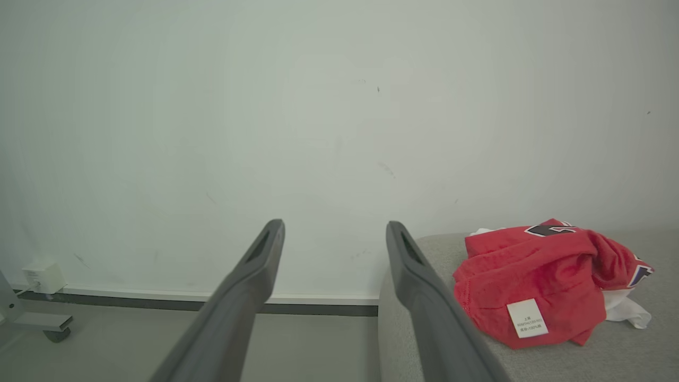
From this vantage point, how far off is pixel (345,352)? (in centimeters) 65 centimetres
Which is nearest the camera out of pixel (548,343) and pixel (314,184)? pixel (548,343)
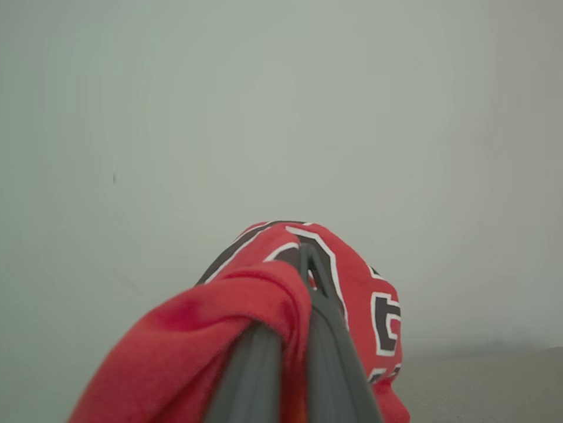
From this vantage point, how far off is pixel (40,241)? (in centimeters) 42 centimetres
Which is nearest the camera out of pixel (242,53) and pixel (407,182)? pixel (242,53)
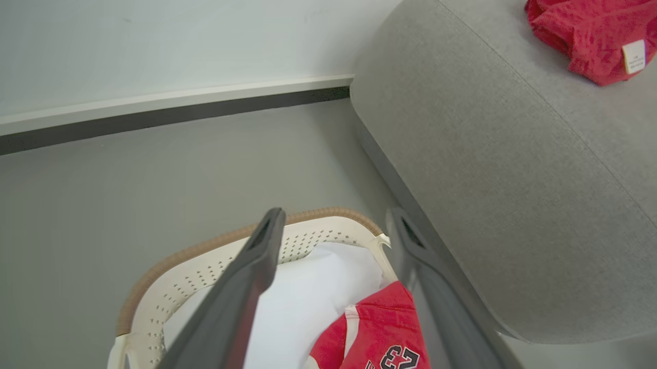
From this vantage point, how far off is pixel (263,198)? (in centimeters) 47 centimetres
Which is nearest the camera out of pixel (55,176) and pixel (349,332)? pixel (349,332)
